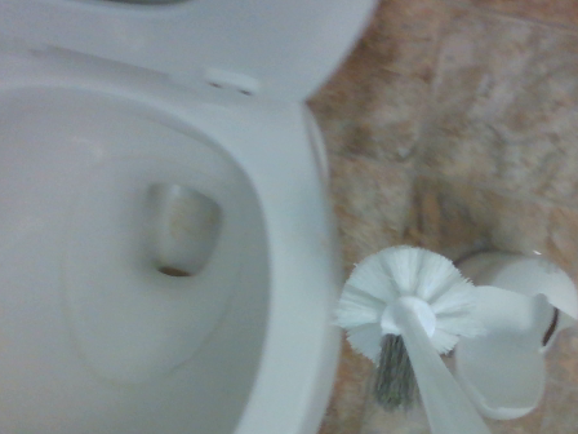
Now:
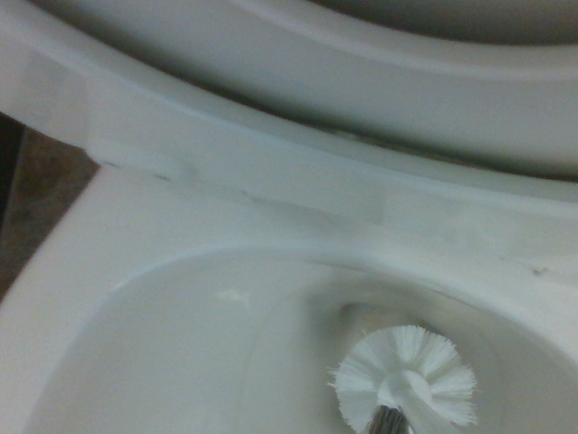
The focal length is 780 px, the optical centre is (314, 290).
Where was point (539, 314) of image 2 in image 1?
[206, 116]
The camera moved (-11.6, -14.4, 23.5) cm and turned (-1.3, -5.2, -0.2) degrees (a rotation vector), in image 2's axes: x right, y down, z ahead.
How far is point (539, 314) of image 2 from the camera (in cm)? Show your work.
Same point in image 1: (206, 116)
Lens distortion: small
With the camera's turn undone = (206, 116) rotated by (1.3, 5.2, 0.2) degrees = (278, 99)
Disparity in x = 278 - 539 = -261 px
Pixels from centre = 278 - 314 = -36 px
Depth = (focal length · move right - pixels from centre · move ahead) / disparity = (780 · (-11.6) - (-36) · 23.5) / (-261) = (-9048 - (-846)) / (-261) = -8202 / (-261) = 31.4 cm
